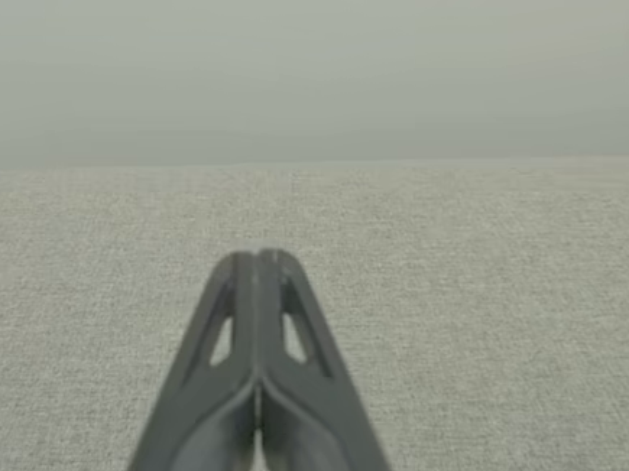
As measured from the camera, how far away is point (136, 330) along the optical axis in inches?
12.43

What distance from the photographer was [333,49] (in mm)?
668

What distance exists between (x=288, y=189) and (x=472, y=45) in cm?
32.1

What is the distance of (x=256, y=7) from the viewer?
64.3 centimetres

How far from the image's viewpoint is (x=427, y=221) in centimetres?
40.0

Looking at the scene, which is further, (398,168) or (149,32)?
(149,32)

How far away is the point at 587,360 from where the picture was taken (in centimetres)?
30.7

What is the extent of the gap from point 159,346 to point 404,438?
112 mm

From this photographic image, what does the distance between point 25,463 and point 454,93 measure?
55.1 centimetres

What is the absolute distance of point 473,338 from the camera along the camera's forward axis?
0.32 m

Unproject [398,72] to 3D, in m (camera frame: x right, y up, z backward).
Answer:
(0.079, 0.156, -0.682)

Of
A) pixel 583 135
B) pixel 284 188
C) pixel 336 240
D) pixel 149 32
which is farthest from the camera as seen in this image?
pixel 583 135

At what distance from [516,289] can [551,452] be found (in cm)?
9.5

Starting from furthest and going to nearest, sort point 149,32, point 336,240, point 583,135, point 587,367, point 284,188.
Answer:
point 583,135, point 149,32, point 284,188, point 336,240, point 587,367

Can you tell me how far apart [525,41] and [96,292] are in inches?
19.39

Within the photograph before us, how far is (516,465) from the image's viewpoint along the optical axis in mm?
263

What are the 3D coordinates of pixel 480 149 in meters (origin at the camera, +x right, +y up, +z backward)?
(0.165, 0.087, -0.726)

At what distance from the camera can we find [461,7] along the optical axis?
25.59 inches

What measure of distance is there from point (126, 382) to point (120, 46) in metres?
0.46

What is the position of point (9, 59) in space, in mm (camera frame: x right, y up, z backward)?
(-302, 176, -667)

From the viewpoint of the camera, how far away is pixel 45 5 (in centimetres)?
63.6

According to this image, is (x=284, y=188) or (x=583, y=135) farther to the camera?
(x=583, y=135)

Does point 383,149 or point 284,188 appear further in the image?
point 383,149
